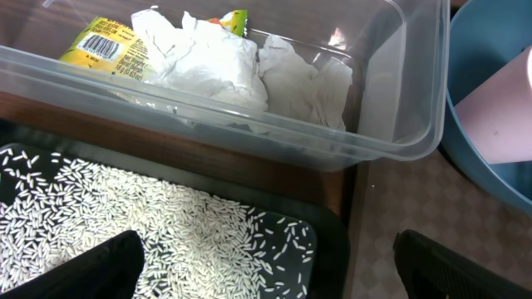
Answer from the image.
(1) Were the photo reflected across its vertical midline, where would the pink cup seen at x=494, y=110 end up, left or right?
Solution: Left
(2) With the gripper at the image centre, which of its sides is more likely to bump the pink cup seen at x=494, y=110, right or left?
Solution: Right
